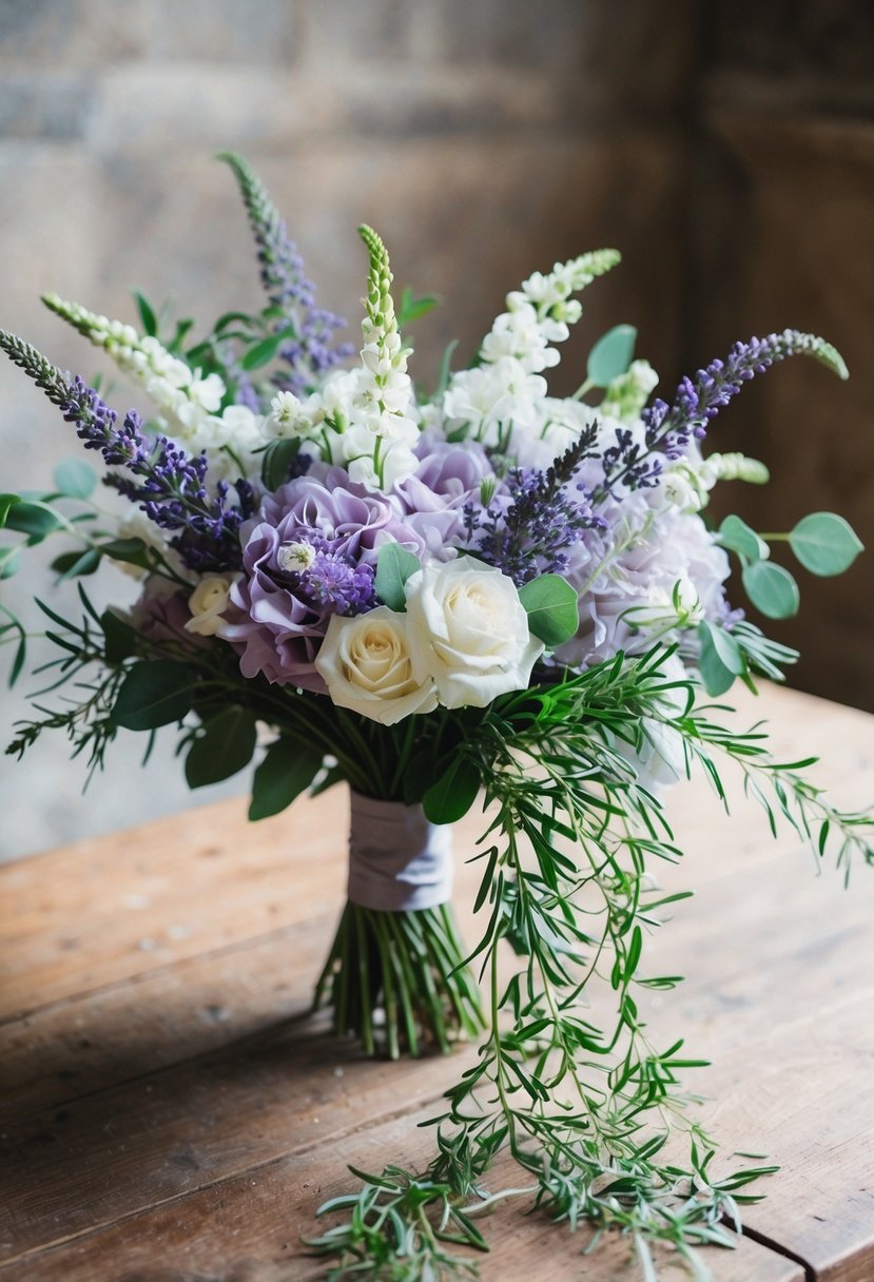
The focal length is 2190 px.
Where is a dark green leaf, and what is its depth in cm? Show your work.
Position in the image: (283, 777)
Opposite edges: (250, 818), (307, 745)
Apparent span = √((307 - 250)² + (818 - 745)²) = 93 px
Physical span ≈ 4.5 cm
Distance = focal length · physical span / apparent span = 2190 · 4.5 / 93 = 106.0 cm
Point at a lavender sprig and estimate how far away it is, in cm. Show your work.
Position in the image: (702, 407)
Opposite edges: (593, 497), (815, 334)
Apparent span = √((815 - 593)² + (497 - 334)²) = 275 px
Physical span ≈ 12.6 cm
Distance = focal length · physical span / apparent span = 2190 · 12.6 / 275 = 100.3 cm
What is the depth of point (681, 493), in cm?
101.5
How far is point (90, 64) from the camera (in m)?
1.427
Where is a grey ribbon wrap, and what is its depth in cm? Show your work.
Position in the image: (397, 856)
Opposite edges: (351, 794), (433, 907)
Apparent span = √((433 - 351)² + (907 - 794)²) = 140 px
Physical span ≈ 7.0 cm
Distance = focal length · physical span / apparent span = 2190 · 7.0 / 140 = 109.5 cm
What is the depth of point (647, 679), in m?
0.990
